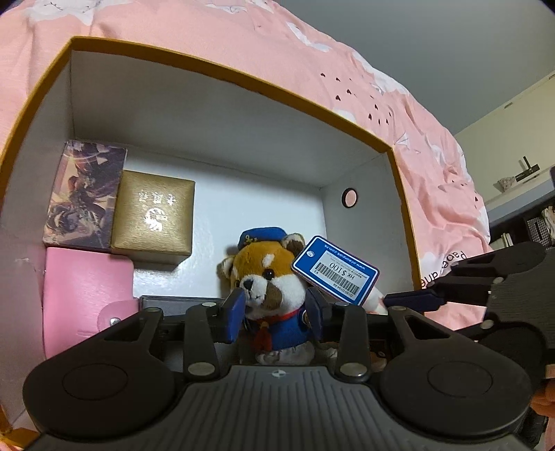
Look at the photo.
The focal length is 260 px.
Measured in 3D, the distance from the printed box at 85,194 to the wallet at 87,291 is 6.7 centimetres.
The range from the camera to point 84,173 is 14.3 centimetres.
The embossed box at 154,215 is at a depth of 15.3 centimetres.
The photo places the bed at 434,146 at a depth of 67.7 centimetres.
The photo places the wallet at 87,291 at a depth of 12.9 centimetres.
